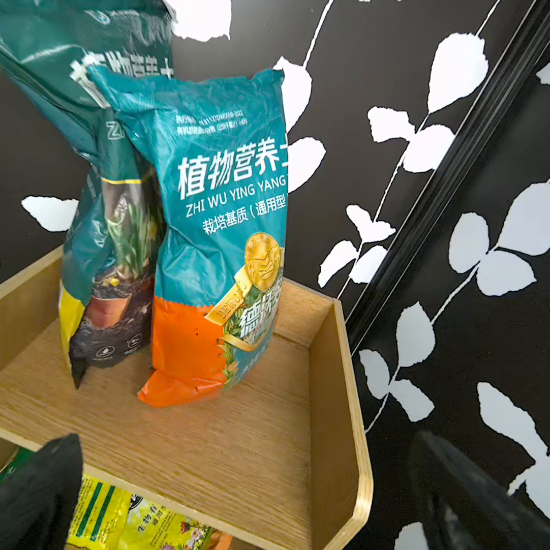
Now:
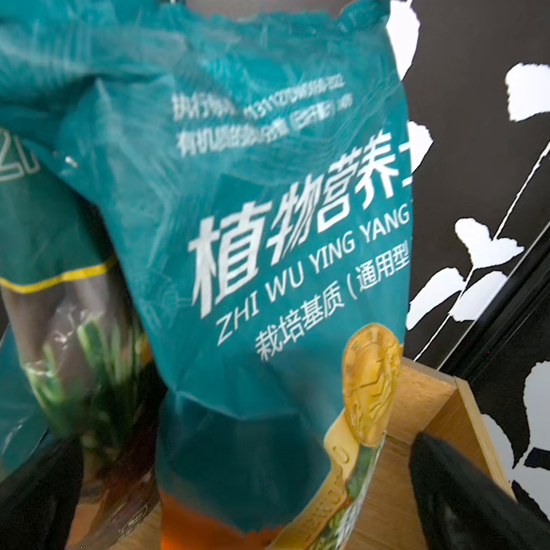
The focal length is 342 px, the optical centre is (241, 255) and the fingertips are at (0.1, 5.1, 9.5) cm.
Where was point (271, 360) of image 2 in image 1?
[209, 234]
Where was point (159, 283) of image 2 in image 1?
[168, 178]
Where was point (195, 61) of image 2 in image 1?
[182, 103]
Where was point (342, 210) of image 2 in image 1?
[248, 173]
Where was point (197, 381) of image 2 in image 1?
[178, 225]
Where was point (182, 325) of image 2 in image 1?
[174, 198]
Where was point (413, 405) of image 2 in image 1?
[308, 317]
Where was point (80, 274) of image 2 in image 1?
[131, 181]
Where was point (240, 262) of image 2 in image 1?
[196, 181]
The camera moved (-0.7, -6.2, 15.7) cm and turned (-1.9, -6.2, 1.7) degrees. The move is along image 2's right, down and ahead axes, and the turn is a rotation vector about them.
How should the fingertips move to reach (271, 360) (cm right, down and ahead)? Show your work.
In image 1: (209, 234)
Lens distortion: small
Corrected for the turn = (209, 234) rotated by (1.9, 6.2, -1.7) degrees = (245, 223)
Disparity in y = 223 - 360 = -137 px
Pixels from centre = 223 - 255 = -32 px
Depth = (focal length · move down - pixels from centre · move ahead) / disparity = (342 · (-6.2) - (-32) · 15.7) / (-137) = (-2120.4 - (-502.4)) / (-137) = -1618 / (-137) = 11.8 cm
Right of the camera ≈ 1.0 cm
Down from the camera ≈ 3.4 cm
From the fingertips = (right, down, depth) - fingertips = (1.0, 3.4, 11.8) - (0.1, 5.1, 9.5) = (0.9, -1.7, 2.3) cm
Between the fingers? no
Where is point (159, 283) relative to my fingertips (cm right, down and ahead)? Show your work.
In image 1: (168, 178)
Lens distortion: small, but non-square pixels can throw off triangulation
Estimated depth ≈ 8.2 cm
Right of the camera = (x - centre x) · depth / focal length = (159 - 241) · 8.2 / 342 = -2.0 cm
Down from the camera = (y - centre y) · depth / focal length = (283 - 255) · 8.2 / 342 = 0.7 cm
From the fingertips = (right, down, depth) - fingertips = (-2.0, 0.7, 8.2) - (0.1, 5.1, 9.5) = (-2.1, -4.4, -1.3) cm
Between the fingers? no
